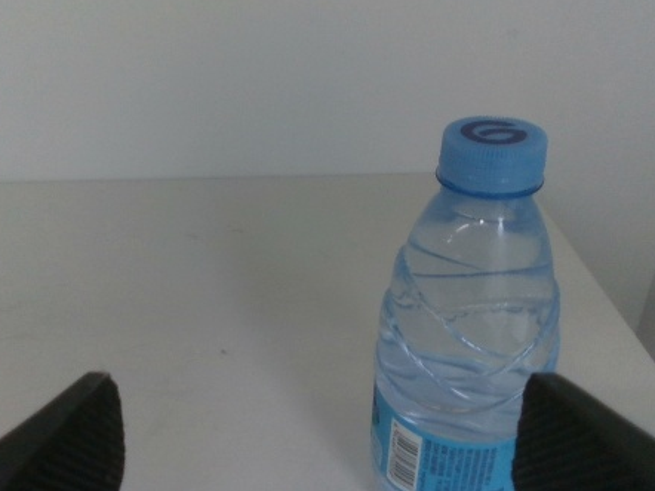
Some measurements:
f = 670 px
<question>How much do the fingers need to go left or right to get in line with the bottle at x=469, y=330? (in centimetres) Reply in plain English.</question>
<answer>Measured sideways from the fingers, the position of the bottle at x=469, y=330 is 5.3 cm to the right.</answer>
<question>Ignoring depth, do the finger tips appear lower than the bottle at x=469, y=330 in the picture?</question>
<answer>Yes.</answer>
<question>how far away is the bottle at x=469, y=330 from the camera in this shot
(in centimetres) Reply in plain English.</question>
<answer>In this image, the depth of the bottle at x=469, y=330 is roughly 22.2 cm.</answer>
